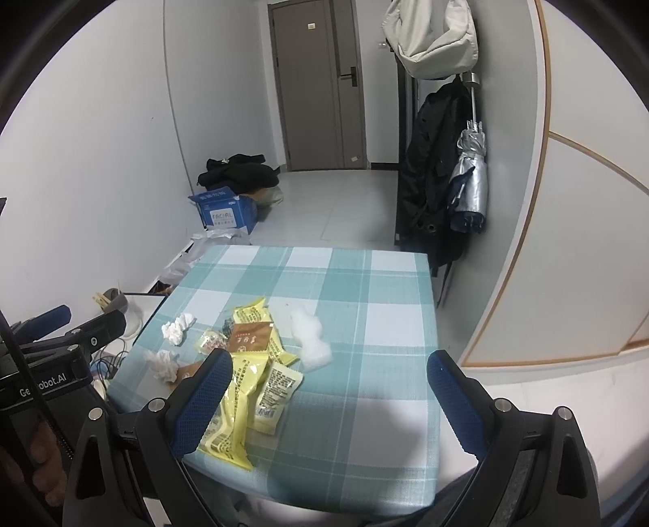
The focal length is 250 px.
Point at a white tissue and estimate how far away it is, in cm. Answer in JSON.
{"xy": [307, 328], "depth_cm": 29.5}
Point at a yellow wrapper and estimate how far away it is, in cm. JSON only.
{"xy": [226, 443], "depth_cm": 18.2}
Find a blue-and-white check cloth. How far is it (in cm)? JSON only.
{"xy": [355, 442], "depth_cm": 20.5}
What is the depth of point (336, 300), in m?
0.358
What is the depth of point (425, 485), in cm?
15.9
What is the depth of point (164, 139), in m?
0.921
